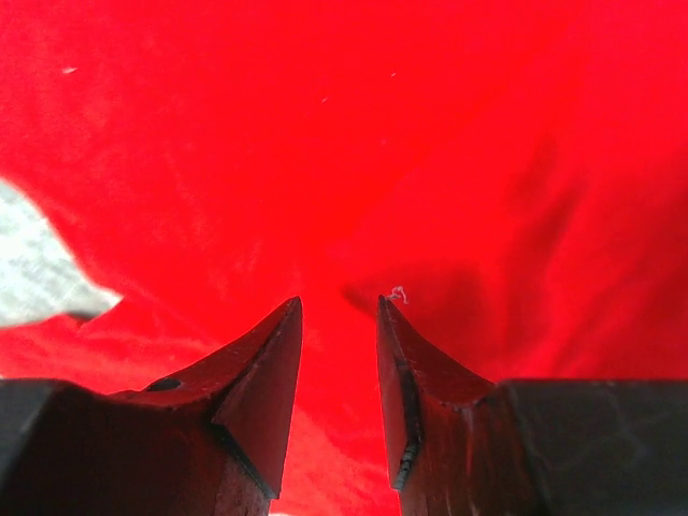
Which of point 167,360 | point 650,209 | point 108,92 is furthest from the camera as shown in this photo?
point 167,360

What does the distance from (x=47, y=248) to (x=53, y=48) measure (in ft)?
0.311

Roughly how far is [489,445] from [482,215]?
107 mm

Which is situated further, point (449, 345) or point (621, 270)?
point (449, 345)

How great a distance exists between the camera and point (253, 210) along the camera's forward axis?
15.8cm

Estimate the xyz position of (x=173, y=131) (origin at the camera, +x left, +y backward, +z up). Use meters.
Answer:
(0.064, -0.149, 0.044)

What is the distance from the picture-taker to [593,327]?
0.145 m

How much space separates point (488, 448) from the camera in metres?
0.039

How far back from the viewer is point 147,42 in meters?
0.135

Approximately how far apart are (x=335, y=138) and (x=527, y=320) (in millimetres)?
94

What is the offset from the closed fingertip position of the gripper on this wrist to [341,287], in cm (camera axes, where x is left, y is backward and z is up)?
(-0.1, -1.8, 0.6)

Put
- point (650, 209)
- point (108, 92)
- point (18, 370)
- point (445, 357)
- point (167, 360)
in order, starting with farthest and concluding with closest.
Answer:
point (18, 370), point (167, 360), point (108, 92), point (650, 209), point (445, 357)

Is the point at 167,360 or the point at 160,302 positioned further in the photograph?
the point at 167,360

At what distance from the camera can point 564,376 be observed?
0.526 ft

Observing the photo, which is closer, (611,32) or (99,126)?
(611,32)

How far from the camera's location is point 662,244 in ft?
0.404

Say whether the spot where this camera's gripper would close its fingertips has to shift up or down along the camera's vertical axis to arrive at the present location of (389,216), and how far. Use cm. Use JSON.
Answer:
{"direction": "up", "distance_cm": 3.2}

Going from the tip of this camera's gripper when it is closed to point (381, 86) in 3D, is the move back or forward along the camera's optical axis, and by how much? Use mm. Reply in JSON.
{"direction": "back", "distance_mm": 24}

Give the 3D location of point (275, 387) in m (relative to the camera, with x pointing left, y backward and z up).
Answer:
(0.019, -0.107, -0.033)

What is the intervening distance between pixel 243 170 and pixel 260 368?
0.274 feet

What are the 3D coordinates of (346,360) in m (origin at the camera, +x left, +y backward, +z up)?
(0.003, -0.187, -0.046)

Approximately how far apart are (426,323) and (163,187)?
115mm

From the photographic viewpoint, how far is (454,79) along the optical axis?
11.9 cm

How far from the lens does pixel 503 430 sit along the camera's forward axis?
0.035 meters

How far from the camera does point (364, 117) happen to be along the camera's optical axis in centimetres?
13.1

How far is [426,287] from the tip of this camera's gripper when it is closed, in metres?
0.034

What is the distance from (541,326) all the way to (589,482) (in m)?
0.133
